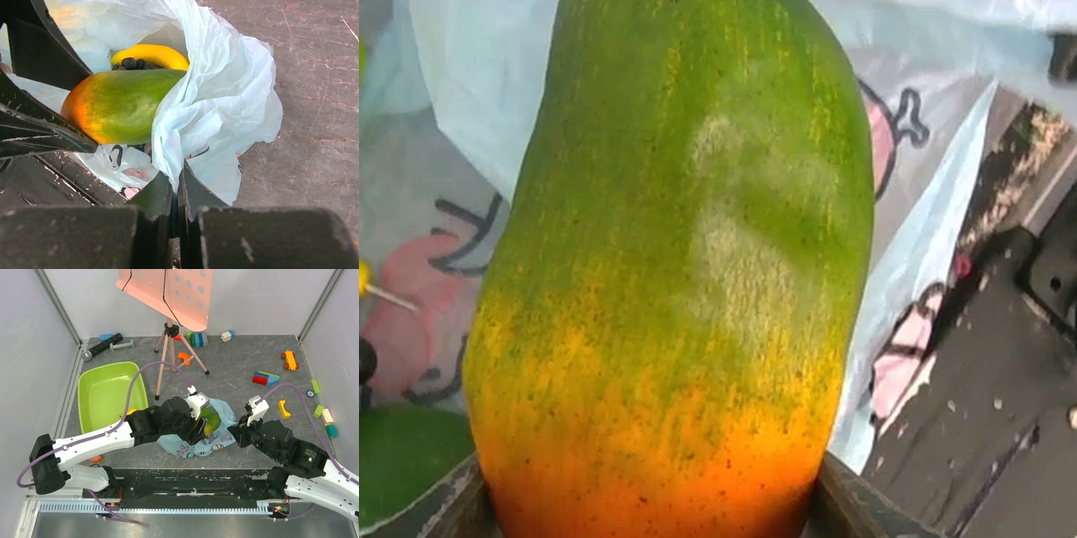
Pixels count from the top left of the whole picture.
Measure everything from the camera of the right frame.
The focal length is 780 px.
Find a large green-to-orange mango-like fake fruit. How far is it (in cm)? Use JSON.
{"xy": [684, 276], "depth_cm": 11.0}
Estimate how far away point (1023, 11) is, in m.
0.11
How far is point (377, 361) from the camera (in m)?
0.29
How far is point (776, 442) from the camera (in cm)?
11.6
